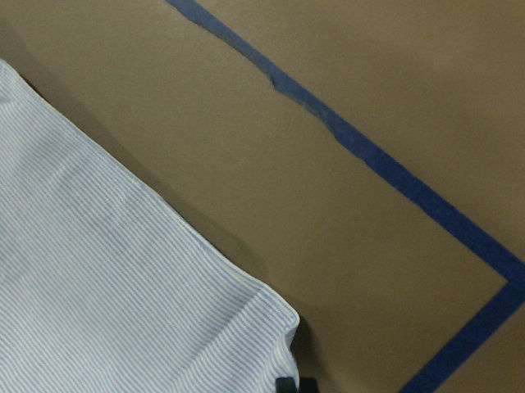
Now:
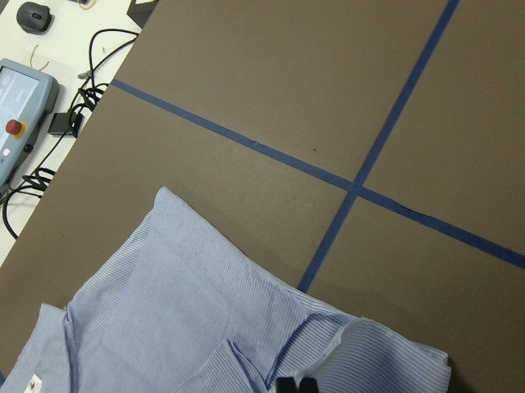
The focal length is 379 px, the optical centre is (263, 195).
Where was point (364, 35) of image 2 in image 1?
out of view
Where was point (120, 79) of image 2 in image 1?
out of view
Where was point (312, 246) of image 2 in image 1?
out of view
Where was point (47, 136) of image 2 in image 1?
out of view
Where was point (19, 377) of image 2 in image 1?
out of view
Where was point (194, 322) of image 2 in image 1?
out of view
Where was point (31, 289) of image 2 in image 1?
out of view
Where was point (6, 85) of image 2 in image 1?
out of view
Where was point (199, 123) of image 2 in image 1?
out of view
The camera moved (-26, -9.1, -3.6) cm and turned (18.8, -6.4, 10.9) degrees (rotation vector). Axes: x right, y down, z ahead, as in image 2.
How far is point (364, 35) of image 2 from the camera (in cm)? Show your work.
In image 1: out of view, so can't triangulate
Depth ≈ 40.8 cm
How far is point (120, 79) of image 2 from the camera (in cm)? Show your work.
In image 1: out of view, so can't triangulate
Depth ≈ 55.1 cm
